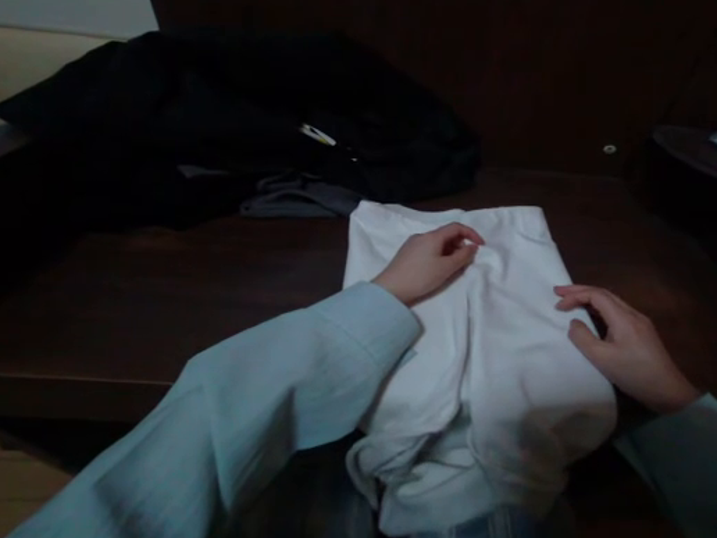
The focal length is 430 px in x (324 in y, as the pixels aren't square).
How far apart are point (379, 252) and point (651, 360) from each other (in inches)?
10.65

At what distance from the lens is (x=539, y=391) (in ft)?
1.10

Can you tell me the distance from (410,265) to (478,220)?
13.2 centimetres

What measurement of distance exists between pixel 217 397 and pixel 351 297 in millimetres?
120

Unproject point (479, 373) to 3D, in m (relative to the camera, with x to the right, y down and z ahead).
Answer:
(0.096, 0.104, 0.350)

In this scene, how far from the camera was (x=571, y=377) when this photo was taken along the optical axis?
344 millimetres

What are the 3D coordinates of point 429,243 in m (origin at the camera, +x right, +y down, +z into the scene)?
(0.066, -0.031, 0.395)

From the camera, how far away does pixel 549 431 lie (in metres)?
0.33

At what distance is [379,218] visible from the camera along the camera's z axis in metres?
0.47

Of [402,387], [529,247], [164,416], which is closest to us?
[164,416]

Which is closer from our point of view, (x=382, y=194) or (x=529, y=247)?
(x=529, y=247)

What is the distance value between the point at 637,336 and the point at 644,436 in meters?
0.09

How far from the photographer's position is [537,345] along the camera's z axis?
363 mm

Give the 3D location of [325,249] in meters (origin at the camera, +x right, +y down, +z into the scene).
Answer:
(-0.035, -0.034, 0.539)

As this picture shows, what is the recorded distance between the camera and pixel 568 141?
54.7cm

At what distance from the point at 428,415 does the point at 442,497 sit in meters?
0.18

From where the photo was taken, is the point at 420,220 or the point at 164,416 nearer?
the point at 164,416

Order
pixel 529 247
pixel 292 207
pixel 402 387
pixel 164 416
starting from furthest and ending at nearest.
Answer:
pixel 292 207, pixel 529 247, pixel 402 387, pixel 164 416

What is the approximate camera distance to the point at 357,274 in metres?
0.44

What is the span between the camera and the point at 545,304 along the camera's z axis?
1.297 feet

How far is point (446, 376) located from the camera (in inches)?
13.82

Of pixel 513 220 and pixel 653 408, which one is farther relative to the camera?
pixel 513 220

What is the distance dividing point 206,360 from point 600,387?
0.941 feet
